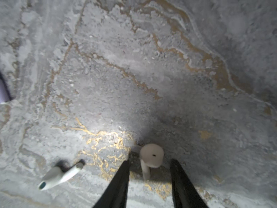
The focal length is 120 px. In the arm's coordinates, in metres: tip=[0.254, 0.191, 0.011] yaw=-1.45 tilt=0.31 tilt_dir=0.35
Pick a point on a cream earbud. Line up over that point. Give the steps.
Cream earbud: at (152, 158)
Spot straight below the gripper: (148, 167)
Error right in the image ≈ 0.003 m
Error up in the image ≈ 0.009 m
Image right, in the arm's axes = (cos(yaw), sin(yaw)) = (cos(-1.45), sin(-1.45)) = (0.121, -0.993)
Image up, in the arm's axes = (-sin(yaw), cos(yaw)) = (0.993, 0.121)
Move = error right × image right + error up × image up = 0.003 × (0.121, -0.993) + 0.009 × (0.993, 0.121) = (0.009, -0.002) m
New position = tip + move = (0.254, 0.191) + (0.009, -0.002) = (0.263, 0.189) m
Length of the move = √(0.009² + (-0.002)²) = 0.009 m
Lined up already (within 0.02 m)? 0.009 < 0.02, so yes
